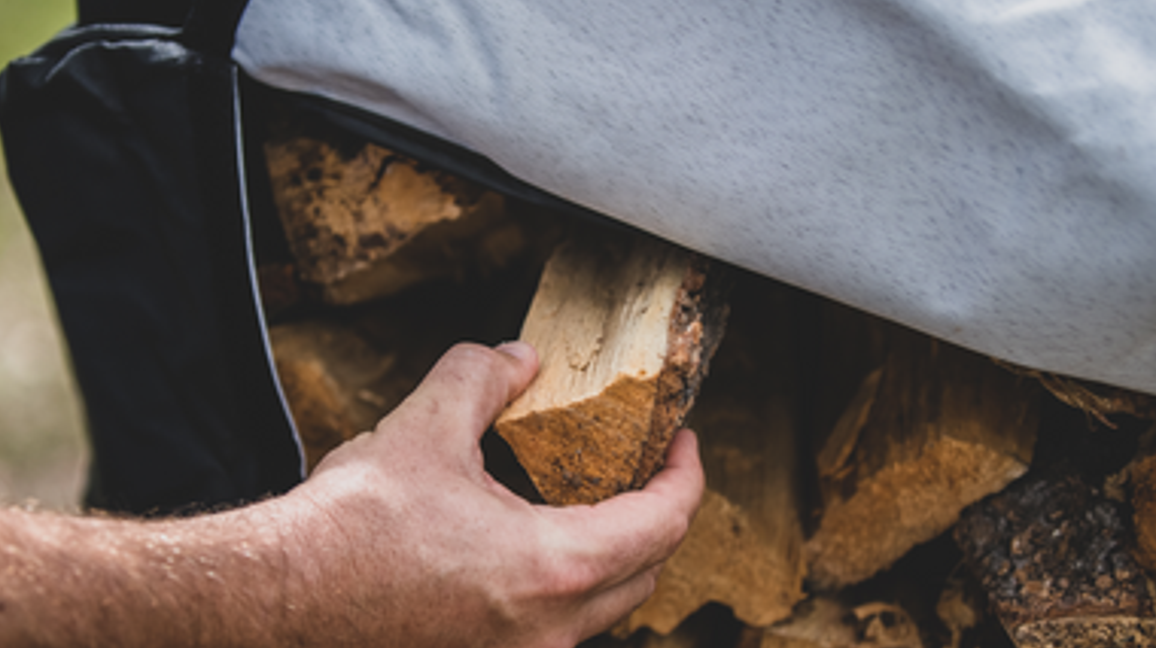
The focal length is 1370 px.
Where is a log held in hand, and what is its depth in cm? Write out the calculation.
Pixel: (612, 363)
Edges: (555, 503), (661, 244)
Span in pixels = sqrt((661 - 555)^2 + (503 - 244)^2) = 280 px
Physical span ≈ 10.5 cm
Depth = focal length * physical span / span in pixels = 1370 * 10.5 / 280 = 51.4 cm
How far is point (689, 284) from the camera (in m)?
0.53
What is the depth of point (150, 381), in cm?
58.6
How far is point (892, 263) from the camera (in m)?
0.49
